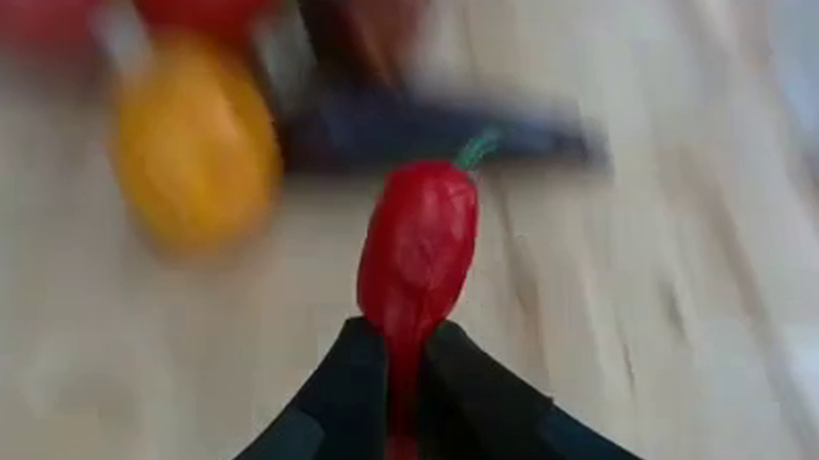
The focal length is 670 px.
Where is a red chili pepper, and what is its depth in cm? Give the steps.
Location: (417, 254)
Opposite edges: (358, 293), (444, 315)
Apparent span = sqrt((444 - 358)^2 + (315 - 293)^2) = 89 px
Real span ≈ 1.3 cm
Depth = focal length * real span / apparent span = 670 * 1.3 / 89 = 9.8 cm
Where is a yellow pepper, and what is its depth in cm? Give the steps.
Location: (197, 159)
Opposite edges: (156, 53), (232, 242)
Apparent span = sqrt((232 - 156)^2 + (242 - 53)^2) = 204 px
Real span ≈ 7.5 cm
Depth = focal length * real span / apparent span = 670 * 7.5 / 204 = 24.6 cm
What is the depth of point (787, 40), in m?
0.42
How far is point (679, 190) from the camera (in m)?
0.33
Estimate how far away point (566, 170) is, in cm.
32.7
